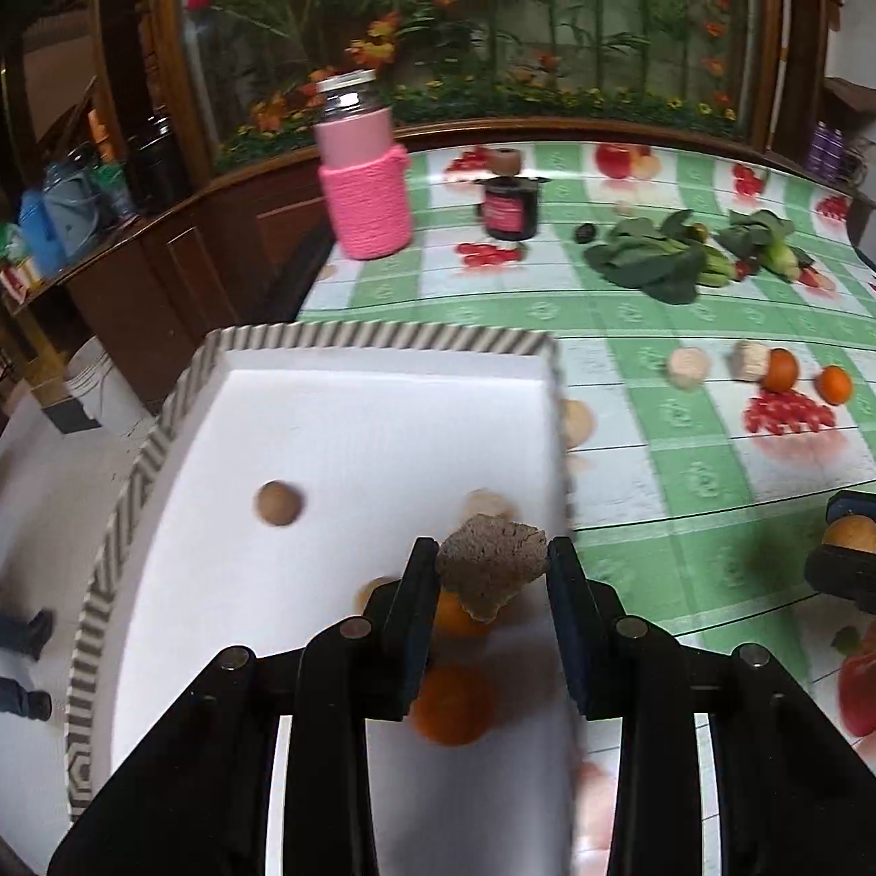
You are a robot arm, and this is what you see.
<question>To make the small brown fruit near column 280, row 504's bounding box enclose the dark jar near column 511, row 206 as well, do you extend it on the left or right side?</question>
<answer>right</answer>
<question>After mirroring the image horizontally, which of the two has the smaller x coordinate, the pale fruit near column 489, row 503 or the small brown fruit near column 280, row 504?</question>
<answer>the pale fruit</answer>
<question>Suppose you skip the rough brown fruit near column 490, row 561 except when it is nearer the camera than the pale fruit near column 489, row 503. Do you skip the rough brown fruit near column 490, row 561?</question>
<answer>no</answer>
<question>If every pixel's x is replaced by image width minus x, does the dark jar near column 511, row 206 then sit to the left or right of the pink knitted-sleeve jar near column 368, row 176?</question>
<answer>left</answer>
